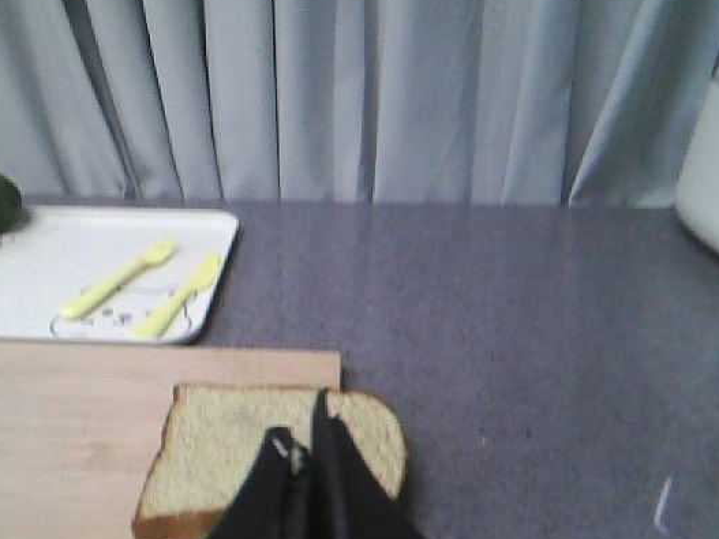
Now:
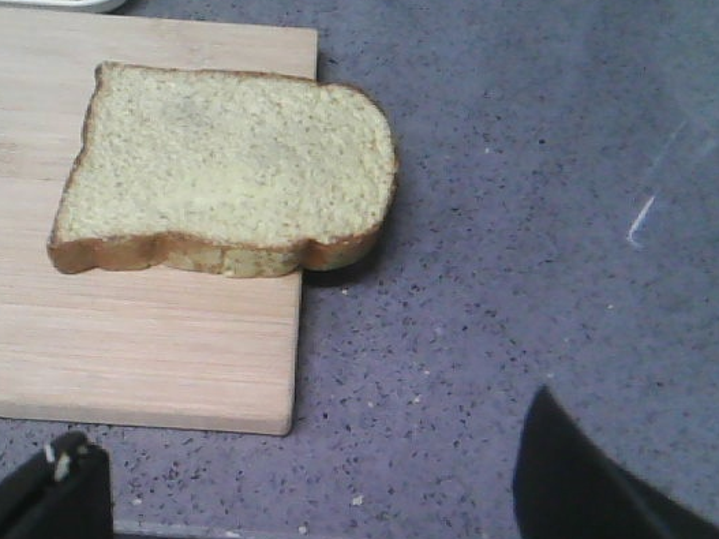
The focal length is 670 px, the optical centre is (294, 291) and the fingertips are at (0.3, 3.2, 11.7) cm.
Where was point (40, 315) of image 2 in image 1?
out of view
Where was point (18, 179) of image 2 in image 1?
[109, 471]
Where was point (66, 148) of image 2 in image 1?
[147, 446]
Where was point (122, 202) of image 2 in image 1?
[191, 485]
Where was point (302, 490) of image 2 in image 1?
out of view
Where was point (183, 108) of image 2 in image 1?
[239, 414]
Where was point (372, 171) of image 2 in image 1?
[387, 457]
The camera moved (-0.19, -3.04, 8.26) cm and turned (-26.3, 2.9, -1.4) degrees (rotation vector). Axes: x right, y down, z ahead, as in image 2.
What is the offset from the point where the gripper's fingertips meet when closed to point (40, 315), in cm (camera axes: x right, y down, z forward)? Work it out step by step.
Same point in image 1: out of view, so can't triangulate
Depth ≈ 26.7 cm
Right of the camera = (x - centre x) · depth / focal length = (40 - 294) · 26.7 / 670 = -10.1 cm
Down from the camera = (y - centre y) · depth / focal length = (315 - 291) · 26.7 / 670 = 1.0 cm
From the fingertips = (right, down, depth) - fingertips = (-10.1, 1.0, 26.7) - (0.3, 3.2, 11.7) = (-10.4, -2.2, 15.0) cm
Between the fingers? no
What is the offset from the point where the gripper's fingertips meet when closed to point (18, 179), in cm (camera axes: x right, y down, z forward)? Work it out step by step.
Same point in image 1: (109, 471)
Lens distortion: small
With the camera's turn undone = (109, 471) rotated by (26.3, -2.9, 1.4) degrees = (74, 153)
Shift in x = 74 - 18 = 56 px
Pixels from centre = 74 - 294 = -220 px
Depth = (focal length · move right - pixels from centre · move ahead) / shift = (670 · (-0.19) - (-220) · 8.26) / 56 = (-127.3 - (-1817.2)) / 56 = 1689.9 / 56 = 30.2 cm
Right of the camera = (x - centre x) · depth / focal length = (18 - 294) · 30.2 / 670 = -12.4 cm
Down from the camera = (y - centre y) · depth / focal length = (179 - 291) · 30.2 / 670 = -5.0 cm
From the fingertips = (right, down, depth) - fingertips = (-12.4, -5.0, 30.2) - (0.3, 3.2, 11.7) = (-12.7, -8.2, 18.5) cm
Between the fingers? no
